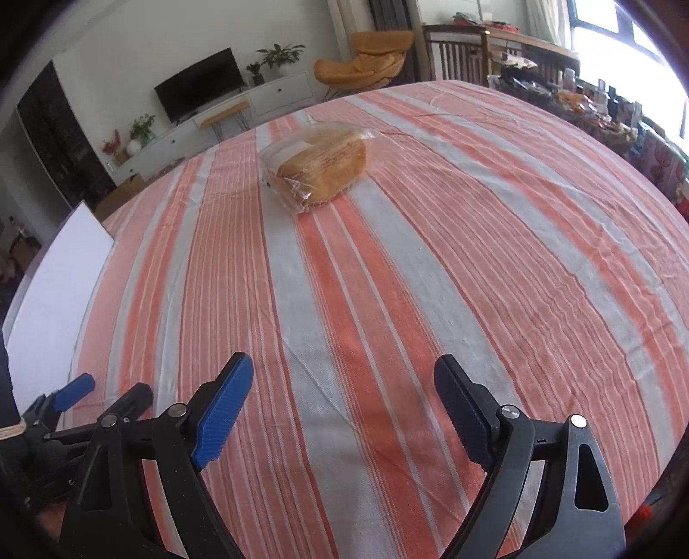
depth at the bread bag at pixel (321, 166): 0.194 m
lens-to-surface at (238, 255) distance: 0.211 m
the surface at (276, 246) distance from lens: 0.206 m
